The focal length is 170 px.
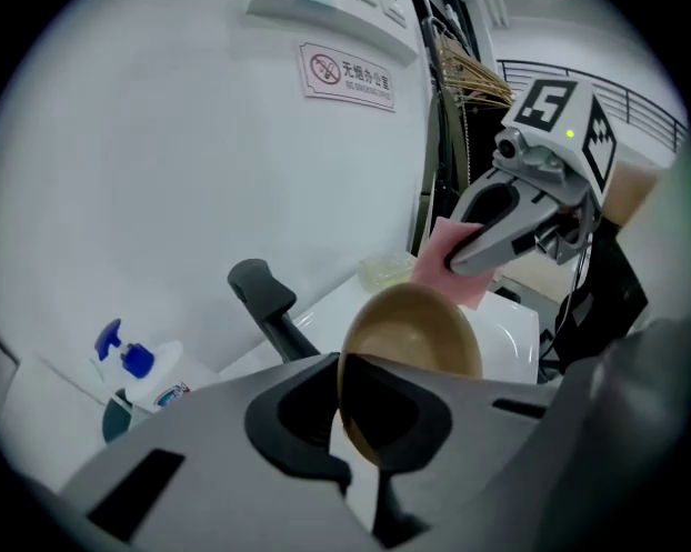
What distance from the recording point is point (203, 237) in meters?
0.181

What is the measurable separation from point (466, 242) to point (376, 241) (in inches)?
12.58

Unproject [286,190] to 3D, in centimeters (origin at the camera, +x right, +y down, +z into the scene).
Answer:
(-9.3, -13.5, 23.7)

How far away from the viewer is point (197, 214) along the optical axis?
0.543 ft

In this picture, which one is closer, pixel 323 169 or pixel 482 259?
pixel 482 259

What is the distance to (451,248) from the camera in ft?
0.426

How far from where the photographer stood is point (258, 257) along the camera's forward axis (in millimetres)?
247

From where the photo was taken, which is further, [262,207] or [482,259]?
[262,207]

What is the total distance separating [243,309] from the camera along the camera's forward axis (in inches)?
10.07

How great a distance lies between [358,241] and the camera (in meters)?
0.390

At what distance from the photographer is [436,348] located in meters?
0.133

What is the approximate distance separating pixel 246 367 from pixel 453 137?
73.5cm

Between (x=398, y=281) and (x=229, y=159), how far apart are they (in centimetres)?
38.0

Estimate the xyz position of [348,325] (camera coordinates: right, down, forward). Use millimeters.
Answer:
(5, 94, 307)

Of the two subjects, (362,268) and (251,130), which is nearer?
(251,130)

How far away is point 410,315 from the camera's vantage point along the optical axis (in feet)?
0.425

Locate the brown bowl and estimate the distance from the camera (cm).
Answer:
(424, 327), 13.2 cm

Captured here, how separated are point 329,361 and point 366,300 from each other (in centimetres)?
26.3
